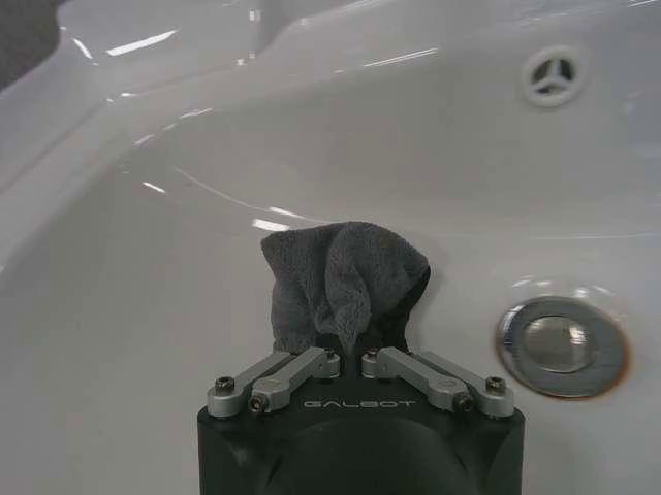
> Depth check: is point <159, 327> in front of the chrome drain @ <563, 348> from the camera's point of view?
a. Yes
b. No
b.
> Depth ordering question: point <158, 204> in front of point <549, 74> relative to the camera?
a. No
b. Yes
a.
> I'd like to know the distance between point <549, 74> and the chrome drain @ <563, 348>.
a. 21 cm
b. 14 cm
b.
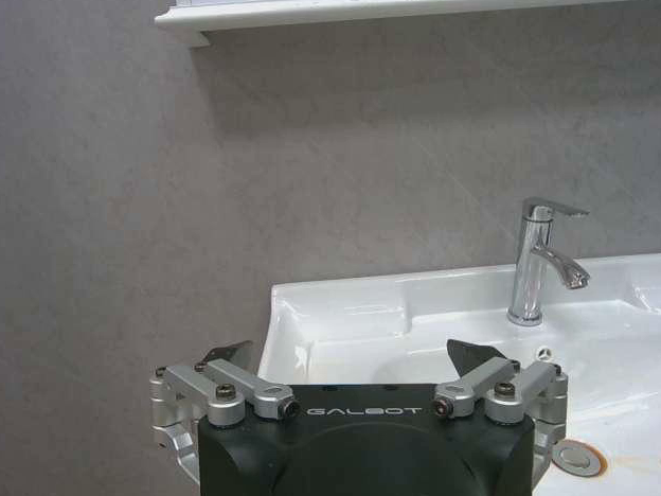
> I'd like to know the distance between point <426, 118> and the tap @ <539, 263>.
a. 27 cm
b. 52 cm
a.
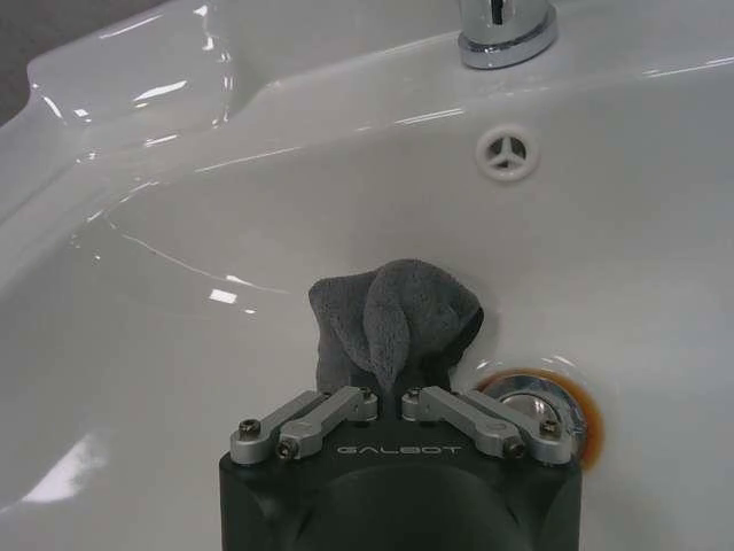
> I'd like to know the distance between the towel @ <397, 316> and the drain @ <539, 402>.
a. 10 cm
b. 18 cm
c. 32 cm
a.
